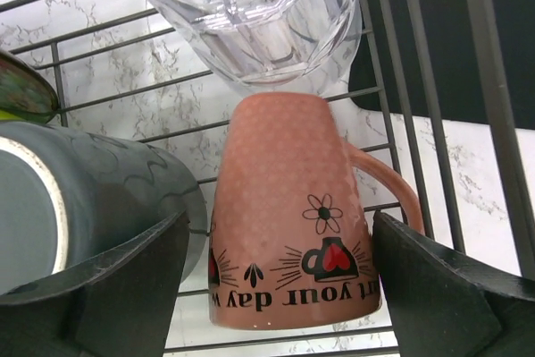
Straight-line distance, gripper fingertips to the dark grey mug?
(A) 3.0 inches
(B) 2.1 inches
A
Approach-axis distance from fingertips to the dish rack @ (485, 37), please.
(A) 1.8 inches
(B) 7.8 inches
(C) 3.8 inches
C
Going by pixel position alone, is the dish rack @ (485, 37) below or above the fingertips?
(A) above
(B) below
A
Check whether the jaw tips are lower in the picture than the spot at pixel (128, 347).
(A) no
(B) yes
A
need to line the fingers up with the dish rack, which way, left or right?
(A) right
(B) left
A
